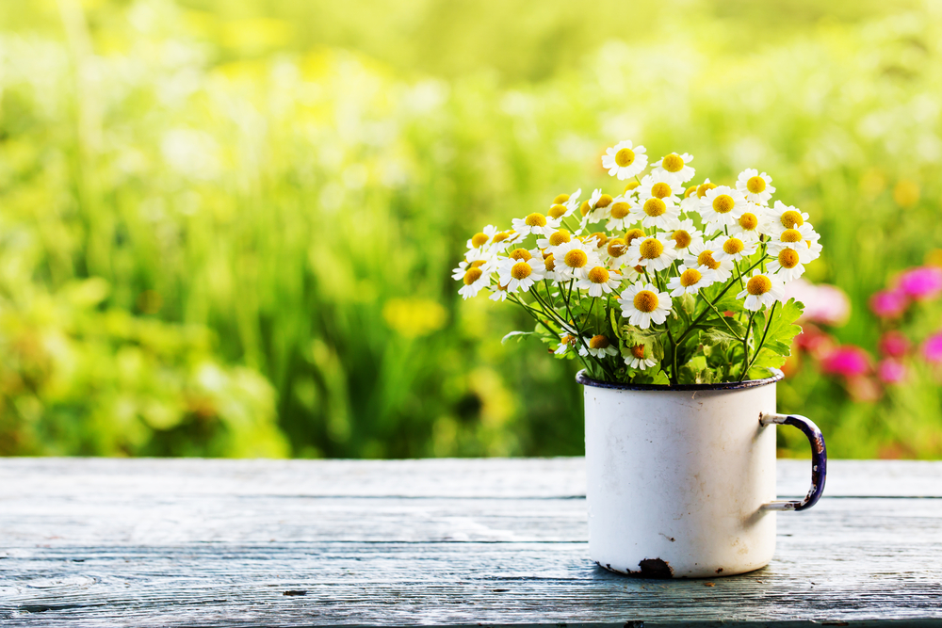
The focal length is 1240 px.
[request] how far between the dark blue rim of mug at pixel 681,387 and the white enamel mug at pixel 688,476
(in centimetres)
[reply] 3.7
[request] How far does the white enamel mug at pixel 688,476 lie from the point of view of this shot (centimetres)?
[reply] 50.5
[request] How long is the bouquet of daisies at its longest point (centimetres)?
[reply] 13.7
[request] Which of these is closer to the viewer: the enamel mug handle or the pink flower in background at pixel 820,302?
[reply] enamel mug handle
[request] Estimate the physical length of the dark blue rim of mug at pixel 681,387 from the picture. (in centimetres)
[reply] 8.7
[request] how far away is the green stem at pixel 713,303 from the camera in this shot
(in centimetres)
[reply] 49.8
